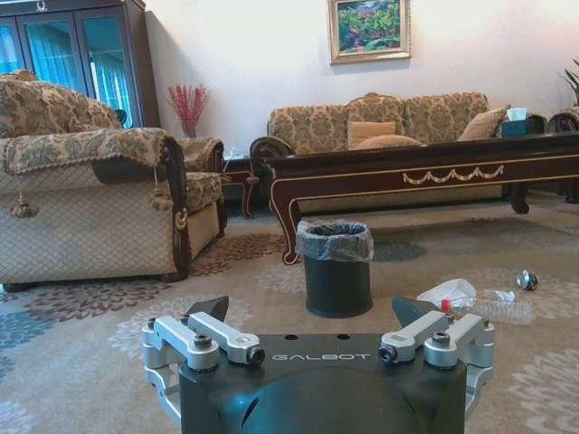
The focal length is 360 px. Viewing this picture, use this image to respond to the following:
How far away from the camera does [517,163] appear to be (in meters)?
1.601

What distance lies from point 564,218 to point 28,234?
2852mm

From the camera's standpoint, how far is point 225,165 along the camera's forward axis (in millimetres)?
2934

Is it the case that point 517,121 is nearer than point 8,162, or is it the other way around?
point 8,162

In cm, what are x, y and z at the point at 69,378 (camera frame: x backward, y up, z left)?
(-91.3, -40.5, 57.4)

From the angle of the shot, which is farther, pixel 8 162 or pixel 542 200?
pixel 542 200

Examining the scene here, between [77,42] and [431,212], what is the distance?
3404 mm

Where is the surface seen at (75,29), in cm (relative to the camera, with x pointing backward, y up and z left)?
(-315.9, 172.7, 193.1)

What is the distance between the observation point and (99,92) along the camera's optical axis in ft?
10.845

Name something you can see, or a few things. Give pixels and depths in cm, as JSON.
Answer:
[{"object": "bin", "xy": [336, 268], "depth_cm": 109.7}]

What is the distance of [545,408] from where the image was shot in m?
0.678

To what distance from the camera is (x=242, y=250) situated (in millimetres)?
2040

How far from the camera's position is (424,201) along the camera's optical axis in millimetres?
2847

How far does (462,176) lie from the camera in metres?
1.620

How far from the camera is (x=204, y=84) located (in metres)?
3.610

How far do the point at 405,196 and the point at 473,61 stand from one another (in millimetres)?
1853

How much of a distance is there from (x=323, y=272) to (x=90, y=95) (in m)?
3.150
